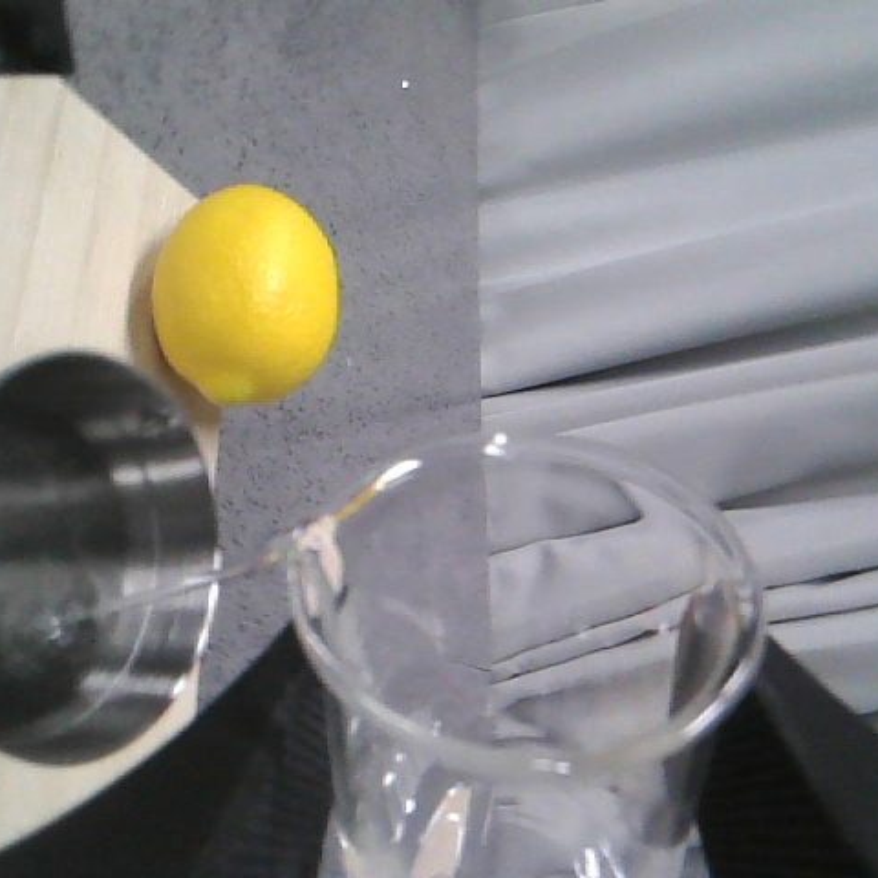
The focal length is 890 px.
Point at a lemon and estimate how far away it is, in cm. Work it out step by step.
Position in the image: (247, 273)
Edge pixels: (245, 185), (245, 403)
Span in pixels = 403 - 185 = 218 px
Physical span ≈ 8.1 cm
Distance = focal length * physical span / span in pixels = 890 * 8.1 / 218 = 33.1 cm
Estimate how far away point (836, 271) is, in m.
0.63
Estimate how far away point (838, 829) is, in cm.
6.9
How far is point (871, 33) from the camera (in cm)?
67.9
